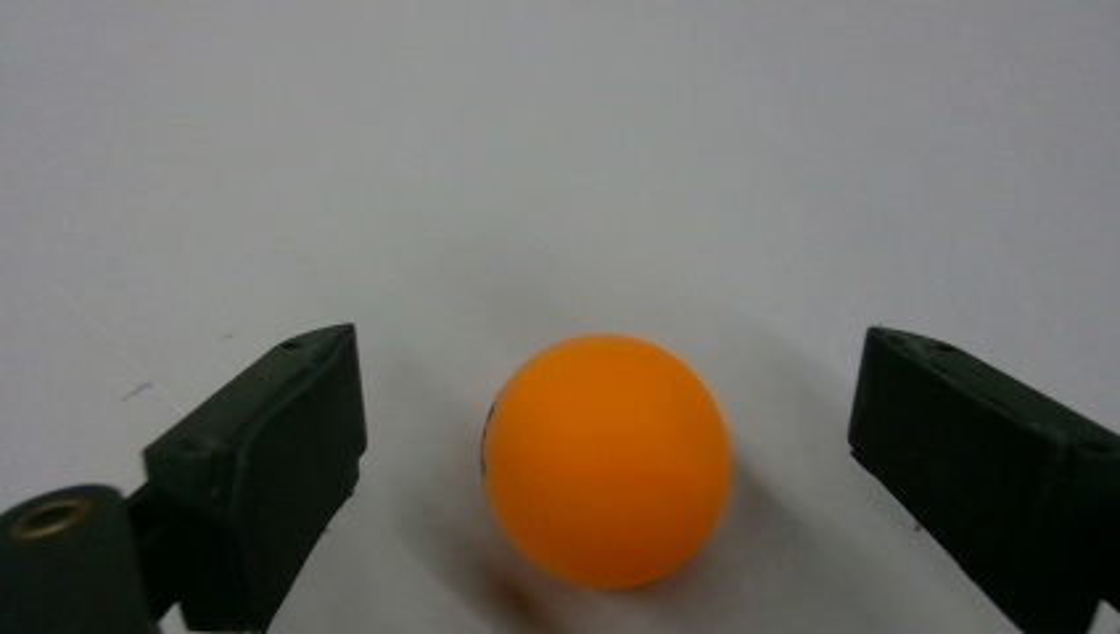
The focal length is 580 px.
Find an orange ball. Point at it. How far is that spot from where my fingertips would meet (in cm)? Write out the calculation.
Where the fingertips would meet: pixel (604, 349), depth ≈ 11.2 cm
Orange ball: pixel (606, 460), depth ≈ 8.0 cm
Ahead = object depth - fingertip depth = 8.0 - 11.2 = -3.2 cm
Right of the fingertips ≈ -0.2 cm
Down from the fingertips ≈ 1.4 cm
Distance = sqrt(ahead^2 + right^2 + down^2) = sqrt((-3.2)^2 + (-0.2)^2 + 1.4^2) = 3.5 cm
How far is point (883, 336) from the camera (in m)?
0.09
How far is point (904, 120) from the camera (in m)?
0.18
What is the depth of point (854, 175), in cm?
16.2
